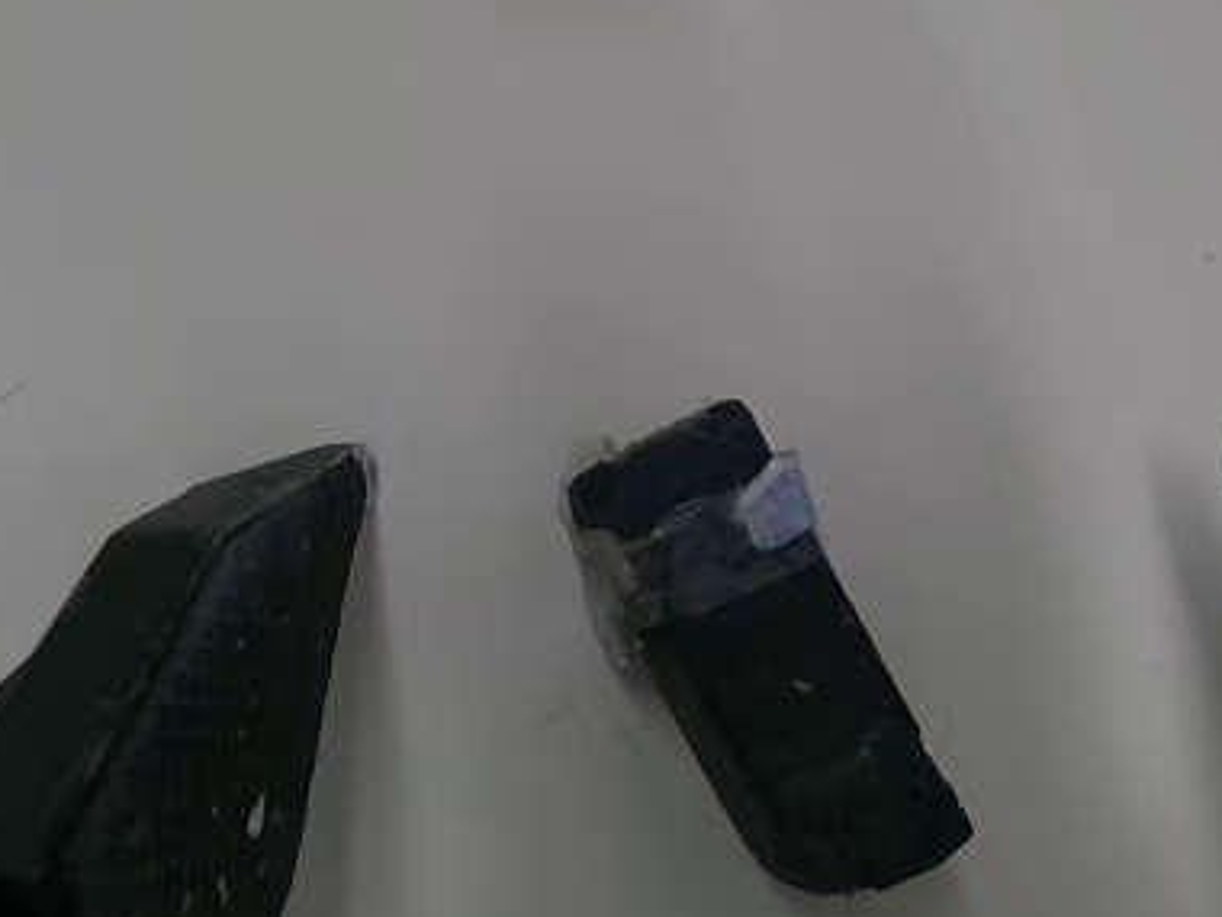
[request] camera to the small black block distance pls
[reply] 9.6 cm or so.
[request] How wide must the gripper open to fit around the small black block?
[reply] 1.7 cm or so.
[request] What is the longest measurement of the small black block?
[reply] It measures roughly 3.9 cm.
